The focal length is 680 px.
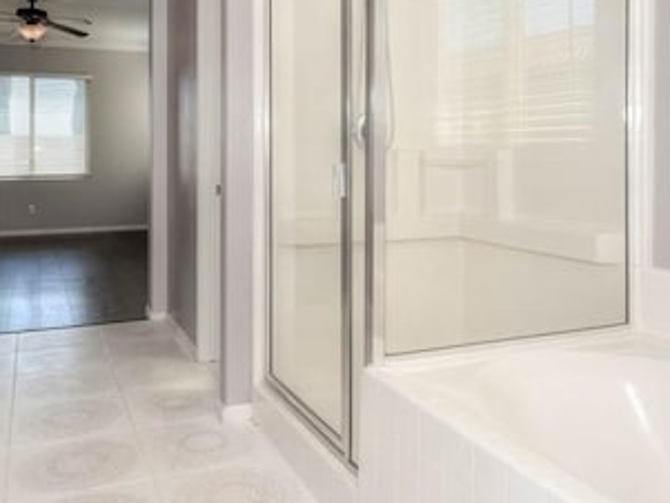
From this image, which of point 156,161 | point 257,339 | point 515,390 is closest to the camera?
point 515,390

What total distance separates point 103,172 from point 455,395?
26.4ft

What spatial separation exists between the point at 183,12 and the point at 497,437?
10.3 feet

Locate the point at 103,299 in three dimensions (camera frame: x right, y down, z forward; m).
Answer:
(-1.68, 0.33, 4.99)

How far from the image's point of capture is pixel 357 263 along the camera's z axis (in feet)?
6.86

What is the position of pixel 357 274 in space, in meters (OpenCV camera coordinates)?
(0.07, 0.06, 2.08)

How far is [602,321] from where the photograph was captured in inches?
87.1

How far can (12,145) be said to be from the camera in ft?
27.3

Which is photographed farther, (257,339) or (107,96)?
(107,96)

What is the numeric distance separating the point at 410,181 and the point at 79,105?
7.25 m

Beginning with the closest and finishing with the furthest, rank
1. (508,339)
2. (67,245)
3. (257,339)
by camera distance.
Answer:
1. (508,339)
2. (257,339)
3. (67,245)

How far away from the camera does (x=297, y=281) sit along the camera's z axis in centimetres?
259

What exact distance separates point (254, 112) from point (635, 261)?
151cm

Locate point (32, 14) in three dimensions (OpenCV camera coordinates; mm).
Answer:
(-2567, -2019, 5564)

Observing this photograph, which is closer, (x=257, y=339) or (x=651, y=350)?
(x=651, y=350)

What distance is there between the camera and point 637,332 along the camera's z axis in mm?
2135

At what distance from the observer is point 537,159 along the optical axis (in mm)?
2463

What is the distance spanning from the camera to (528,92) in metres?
2.48

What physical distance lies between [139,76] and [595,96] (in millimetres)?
7529

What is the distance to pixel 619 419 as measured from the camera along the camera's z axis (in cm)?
180

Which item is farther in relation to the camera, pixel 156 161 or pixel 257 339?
pixel 156 161

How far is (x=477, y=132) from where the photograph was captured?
263 cm

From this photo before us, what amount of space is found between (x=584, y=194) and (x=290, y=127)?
42.8 inches
